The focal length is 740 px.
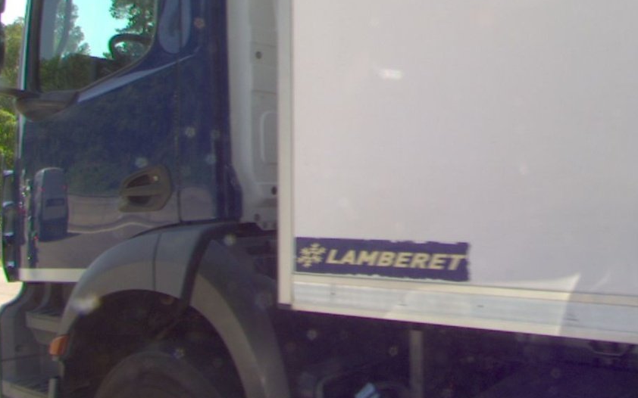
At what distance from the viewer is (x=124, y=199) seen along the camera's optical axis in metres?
2.94

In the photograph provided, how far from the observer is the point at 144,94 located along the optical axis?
2841 millimetres

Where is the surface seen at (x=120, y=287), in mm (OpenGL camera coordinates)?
(-660, -292, -2726)

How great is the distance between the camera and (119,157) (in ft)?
9.61

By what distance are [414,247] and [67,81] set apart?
75.0 inches

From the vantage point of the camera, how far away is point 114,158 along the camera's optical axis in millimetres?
2949

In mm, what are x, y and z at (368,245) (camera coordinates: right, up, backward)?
(136, -119, -1977)

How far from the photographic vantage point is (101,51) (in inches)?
125

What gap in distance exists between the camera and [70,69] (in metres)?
3.23

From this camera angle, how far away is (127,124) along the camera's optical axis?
2.84 meters

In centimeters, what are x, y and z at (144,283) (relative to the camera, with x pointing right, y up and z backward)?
(-56, -27, -262)

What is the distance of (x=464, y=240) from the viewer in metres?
1.70

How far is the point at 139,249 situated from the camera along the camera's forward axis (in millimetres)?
2875
